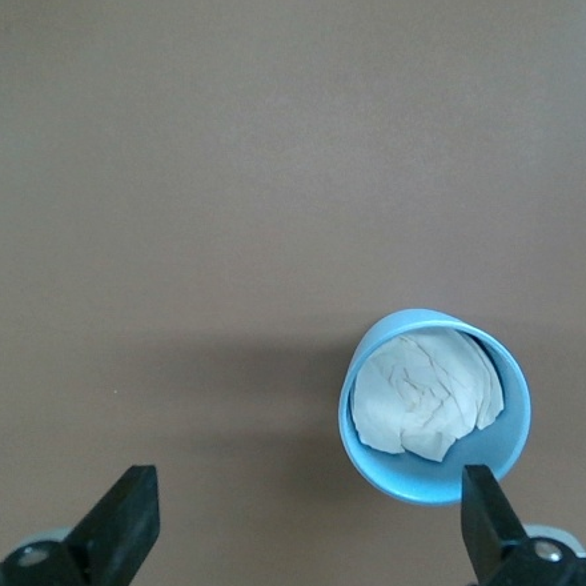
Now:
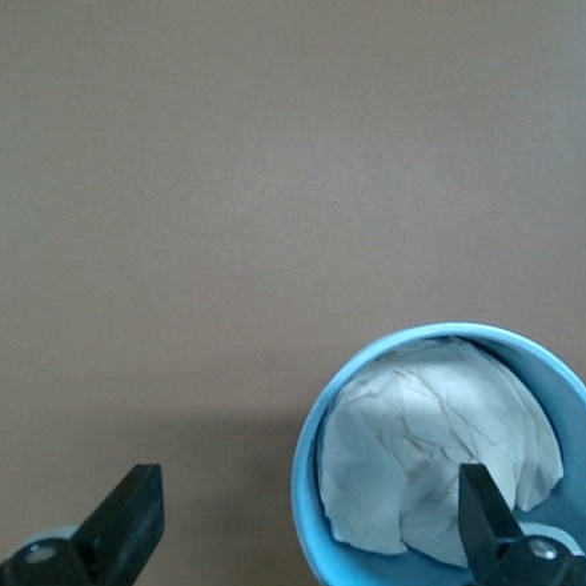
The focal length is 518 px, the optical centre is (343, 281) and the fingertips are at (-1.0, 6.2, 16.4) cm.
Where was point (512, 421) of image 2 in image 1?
[476, 373]
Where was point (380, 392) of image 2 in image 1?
[390, 352]
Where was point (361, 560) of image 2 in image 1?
[378, 456]
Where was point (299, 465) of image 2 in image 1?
[342, 400]
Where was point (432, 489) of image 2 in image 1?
[422, 414]
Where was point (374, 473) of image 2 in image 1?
[386, 405]
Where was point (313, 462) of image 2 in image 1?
[348, 398]
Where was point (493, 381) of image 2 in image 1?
[461, 346]
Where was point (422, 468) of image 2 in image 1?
[417, 401]
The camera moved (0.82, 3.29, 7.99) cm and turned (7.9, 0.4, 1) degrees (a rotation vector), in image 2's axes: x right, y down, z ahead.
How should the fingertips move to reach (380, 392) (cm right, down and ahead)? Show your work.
In image 1: (390, 352)
Lens distortion: small
Without the rotation = (390, 352) rotated by (-7.9, -0.4, -1) degrees = (390, 426)
Disparity in y = 426 - 392 = 34 px
Pixels from centre = 426 - 281 = 145 px
Depth = (focal length * move down - pixels from centre * move ahead) / disparity = (518 * 3.29 - 145 * 7.99) / 34 = (1704.22 - 1158.55) / 34 = 545.67 / 34 = 16.0 cm
Right of the camera = (x - centre x) * depth / focal length = (380 - 343) * 16.0 / 518 = 1.1 cm
Down from the camera = (y - centre y) * depth / focal length = (392 - 281) * 16.0 / 518 = 3.4 cm
Offset = (right, down, depth) - fingertips = (1.1, 3.4, 16.0) - (-1.0, 6.2, 16.4) = (2.1, -2.8, -0.4) cm
If I closed now, would that point be between the fingertips? no
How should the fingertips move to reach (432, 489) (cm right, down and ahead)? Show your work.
In image 1: (422, 414)
Lens distortion: small
Without the rotation = (422, 414) rotated by (-7.9, -0.4, -1) degrees = (425, 492)
Disparity in x = 425 - 432 = -7 px, too small to triangulate
Depth ~ 15.8 cm
Right of the camera = (x - centre x) * depth / focal length = (432 - 343) * 15.8 / 518 = 2.7 cm
Down from the camera = (y - centre y) * depth / focal length = (489 - 281) * 15.8 / 518 = 6.3 cm
Offset = (right, down, depth) - fingertips = (2.7, 6.3, 15.8) - (-1.0, 6.2, 16.4) = (3.7, 0.1, -0.6) cm
If I closed now, would that point be between the fingertips? maybe
